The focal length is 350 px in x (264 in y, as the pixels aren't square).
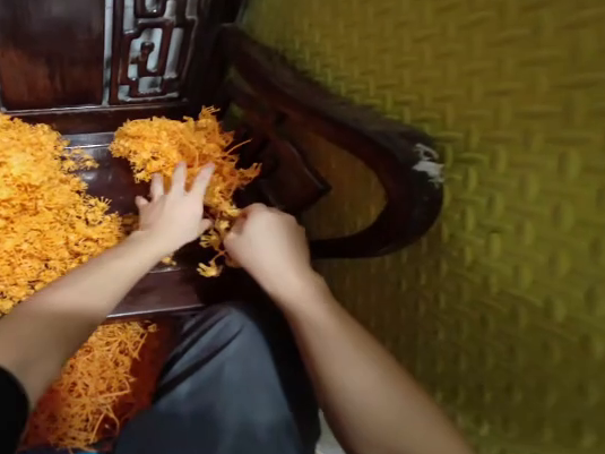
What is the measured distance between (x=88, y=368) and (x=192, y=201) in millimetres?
374

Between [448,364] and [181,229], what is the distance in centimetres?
33.2

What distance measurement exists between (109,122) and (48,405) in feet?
2.091

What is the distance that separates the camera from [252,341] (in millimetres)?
408

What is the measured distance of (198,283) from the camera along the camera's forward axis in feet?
1.690

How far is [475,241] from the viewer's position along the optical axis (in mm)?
451

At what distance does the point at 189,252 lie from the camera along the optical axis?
52.6cm

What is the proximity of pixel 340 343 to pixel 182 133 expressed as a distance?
0.432 m

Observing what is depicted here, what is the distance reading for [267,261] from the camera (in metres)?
0.396

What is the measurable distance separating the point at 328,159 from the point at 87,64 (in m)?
0.413

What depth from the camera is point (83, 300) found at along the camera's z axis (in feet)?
0.836

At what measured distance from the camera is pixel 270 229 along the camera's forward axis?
0.415 m

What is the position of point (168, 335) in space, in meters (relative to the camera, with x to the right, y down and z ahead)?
(-0.178, 0.224, 0.538)

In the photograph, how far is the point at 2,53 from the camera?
0.417 metres

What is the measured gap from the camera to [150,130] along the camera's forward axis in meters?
0.569

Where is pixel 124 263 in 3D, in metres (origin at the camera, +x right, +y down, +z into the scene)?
(-0.150, 0.046, 0.319)

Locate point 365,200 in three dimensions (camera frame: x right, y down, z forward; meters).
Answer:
(0.068, -0.042, 0.555)

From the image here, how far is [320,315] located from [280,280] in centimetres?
5.1
